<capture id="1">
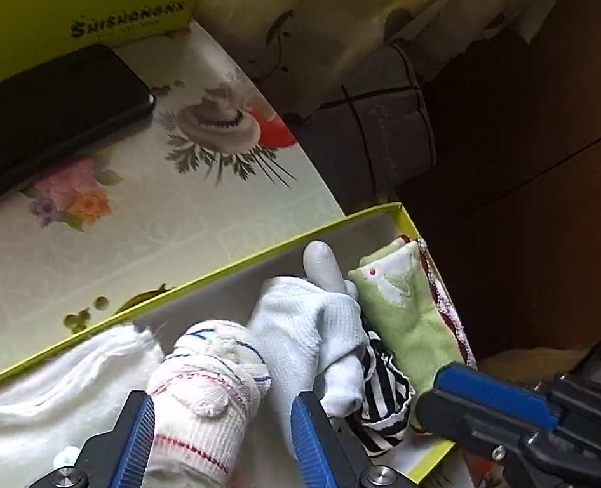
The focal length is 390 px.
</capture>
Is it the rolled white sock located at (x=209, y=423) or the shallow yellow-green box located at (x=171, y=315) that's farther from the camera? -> The shallow yellow-green box.
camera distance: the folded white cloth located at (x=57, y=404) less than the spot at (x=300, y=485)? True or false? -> True.
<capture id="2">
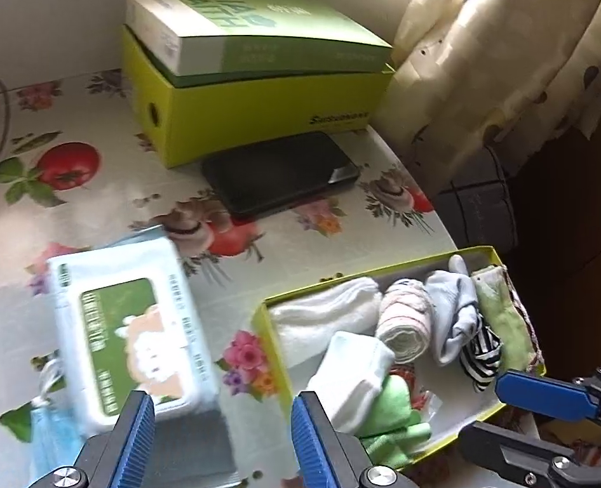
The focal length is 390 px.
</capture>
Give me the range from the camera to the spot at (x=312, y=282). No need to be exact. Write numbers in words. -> Thirty-four centimetres.
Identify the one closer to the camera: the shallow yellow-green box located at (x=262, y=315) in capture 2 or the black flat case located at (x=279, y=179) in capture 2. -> The shallow yellow-green box.
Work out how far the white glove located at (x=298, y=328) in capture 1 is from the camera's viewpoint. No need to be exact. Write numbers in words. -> Seventeen centimetres.
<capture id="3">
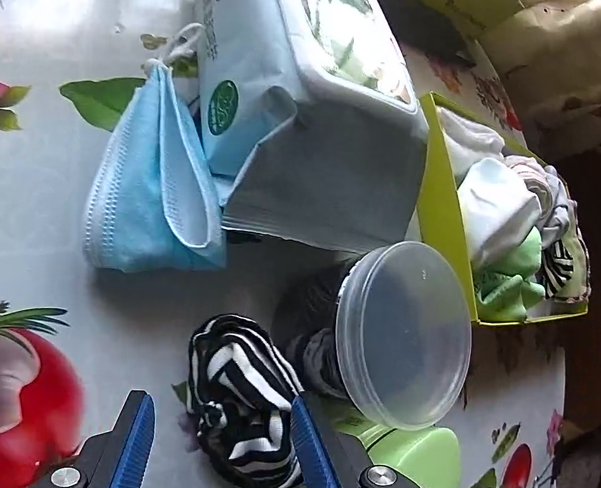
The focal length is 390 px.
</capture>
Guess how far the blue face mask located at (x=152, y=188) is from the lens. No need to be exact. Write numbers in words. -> Thirteen centimetres.
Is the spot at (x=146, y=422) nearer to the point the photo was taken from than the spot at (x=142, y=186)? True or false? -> True.
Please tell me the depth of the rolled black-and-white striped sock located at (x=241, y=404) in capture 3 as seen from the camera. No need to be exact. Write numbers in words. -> Thirteen centimetres.
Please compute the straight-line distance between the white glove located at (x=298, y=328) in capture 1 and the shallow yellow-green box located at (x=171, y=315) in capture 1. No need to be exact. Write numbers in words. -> Six centimetres.
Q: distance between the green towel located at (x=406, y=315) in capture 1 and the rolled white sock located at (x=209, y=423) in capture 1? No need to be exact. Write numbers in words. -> Thirteen centimetres.
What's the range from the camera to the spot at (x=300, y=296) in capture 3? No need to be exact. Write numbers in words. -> Seventeen centimetres.
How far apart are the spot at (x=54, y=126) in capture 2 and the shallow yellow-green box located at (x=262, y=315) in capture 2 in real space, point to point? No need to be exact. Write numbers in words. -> Thirty-one centimetres.
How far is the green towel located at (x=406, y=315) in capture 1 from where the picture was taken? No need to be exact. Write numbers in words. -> Twenty-two centimetres.
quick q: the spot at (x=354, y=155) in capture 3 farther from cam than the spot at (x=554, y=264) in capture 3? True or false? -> False.
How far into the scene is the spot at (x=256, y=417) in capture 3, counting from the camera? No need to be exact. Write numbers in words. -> Thirteen centimetres.
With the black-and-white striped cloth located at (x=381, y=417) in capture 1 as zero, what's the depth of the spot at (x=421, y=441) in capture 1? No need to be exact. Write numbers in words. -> Three centimetres.
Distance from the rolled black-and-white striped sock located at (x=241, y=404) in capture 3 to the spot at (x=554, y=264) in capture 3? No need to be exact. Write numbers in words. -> Thirty-four centimetres.
